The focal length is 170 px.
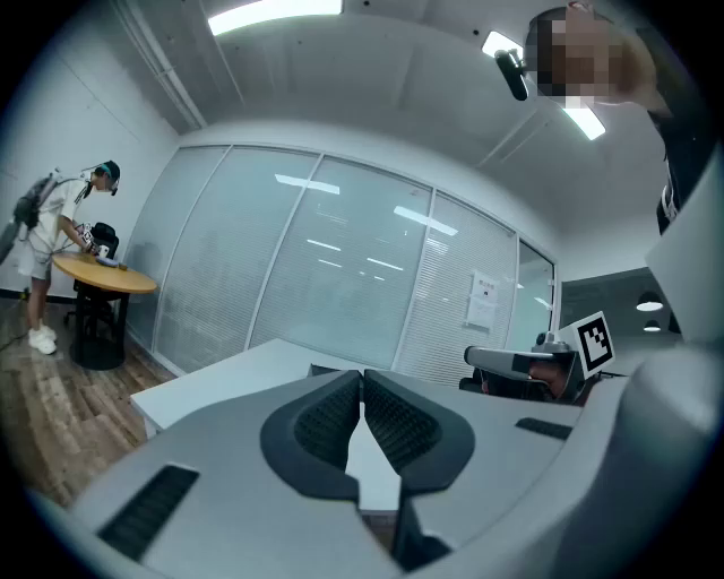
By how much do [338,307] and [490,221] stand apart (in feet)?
6.315

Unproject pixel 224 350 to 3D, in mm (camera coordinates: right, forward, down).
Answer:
(-1135, 1159, 515)

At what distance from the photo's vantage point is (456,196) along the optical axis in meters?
1.567

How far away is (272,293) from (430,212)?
1594 mm

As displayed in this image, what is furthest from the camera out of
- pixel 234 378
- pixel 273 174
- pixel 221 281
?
pixel 273 174

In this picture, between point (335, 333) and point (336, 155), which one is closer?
point (335, 333)

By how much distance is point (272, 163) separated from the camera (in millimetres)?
1397

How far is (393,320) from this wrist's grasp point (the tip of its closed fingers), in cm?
127.6

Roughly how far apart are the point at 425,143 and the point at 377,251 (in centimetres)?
164.4

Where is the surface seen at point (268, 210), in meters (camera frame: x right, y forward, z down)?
(-0.817, 1.333, -0.683)

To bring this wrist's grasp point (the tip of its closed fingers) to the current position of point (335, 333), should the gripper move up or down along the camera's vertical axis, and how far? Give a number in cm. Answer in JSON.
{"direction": "down", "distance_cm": 29.0}

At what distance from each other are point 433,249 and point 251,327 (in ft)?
5.515

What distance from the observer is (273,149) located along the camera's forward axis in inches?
55.56

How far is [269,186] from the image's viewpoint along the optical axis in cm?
136.3

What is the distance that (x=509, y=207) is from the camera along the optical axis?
5.597ft

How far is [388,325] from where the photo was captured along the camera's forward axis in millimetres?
1336

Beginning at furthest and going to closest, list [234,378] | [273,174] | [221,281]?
[273,174] → [221,281] → [234,378]

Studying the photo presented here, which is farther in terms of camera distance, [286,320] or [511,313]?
[511,313]

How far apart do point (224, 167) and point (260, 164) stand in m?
0.462

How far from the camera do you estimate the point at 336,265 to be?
1.341 meters

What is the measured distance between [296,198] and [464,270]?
1.686 meters

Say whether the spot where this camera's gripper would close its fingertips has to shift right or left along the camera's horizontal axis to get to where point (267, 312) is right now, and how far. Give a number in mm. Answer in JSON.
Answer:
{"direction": "left", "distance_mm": 736}

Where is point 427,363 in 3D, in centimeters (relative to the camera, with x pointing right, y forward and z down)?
(55.8, 134.1, 64.3)

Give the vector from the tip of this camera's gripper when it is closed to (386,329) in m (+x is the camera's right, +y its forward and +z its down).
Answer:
(0.189, 1.219, 0.276)

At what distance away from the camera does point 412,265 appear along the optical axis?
1423 millimetres

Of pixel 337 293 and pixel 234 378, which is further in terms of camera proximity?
pixel 337 293

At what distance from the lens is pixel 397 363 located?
1.311m
